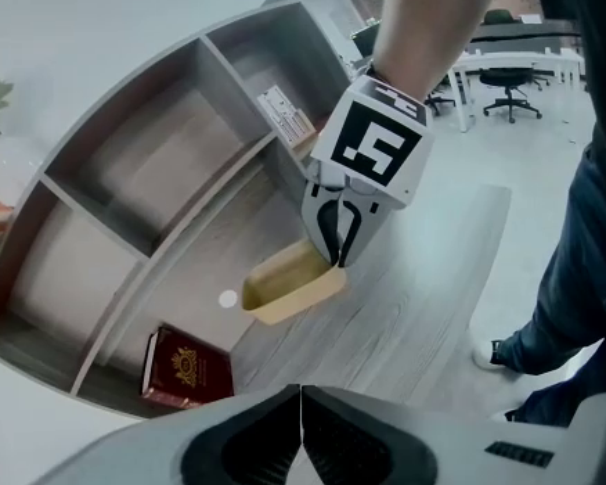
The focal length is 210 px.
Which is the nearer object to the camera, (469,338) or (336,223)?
(336,223)

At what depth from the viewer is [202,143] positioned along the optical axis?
1.346ft

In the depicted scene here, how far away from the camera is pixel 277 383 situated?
0.380 meters

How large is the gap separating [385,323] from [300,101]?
56.0cm

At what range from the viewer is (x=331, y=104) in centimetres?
52.0

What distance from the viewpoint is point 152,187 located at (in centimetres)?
36.6

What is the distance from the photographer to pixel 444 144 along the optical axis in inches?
75.62

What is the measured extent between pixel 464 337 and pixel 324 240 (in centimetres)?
99.1

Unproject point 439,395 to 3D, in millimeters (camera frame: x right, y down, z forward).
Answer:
(599, 626, 647)

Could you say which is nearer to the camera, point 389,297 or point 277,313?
point 277,313

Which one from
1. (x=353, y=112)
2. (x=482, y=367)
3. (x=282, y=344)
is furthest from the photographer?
(x=482, y=367)

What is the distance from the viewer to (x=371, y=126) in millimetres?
134

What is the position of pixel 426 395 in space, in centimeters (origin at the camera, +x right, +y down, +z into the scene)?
(19.5, 22.6, 23.8)

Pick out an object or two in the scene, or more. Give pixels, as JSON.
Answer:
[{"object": "container", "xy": [294, 284]}]

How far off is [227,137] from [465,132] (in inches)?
103.49

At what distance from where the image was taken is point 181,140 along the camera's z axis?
38.4cm

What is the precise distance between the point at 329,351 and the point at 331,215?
28.1 cm

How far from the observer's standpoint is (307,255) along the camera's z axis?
0.341 meters
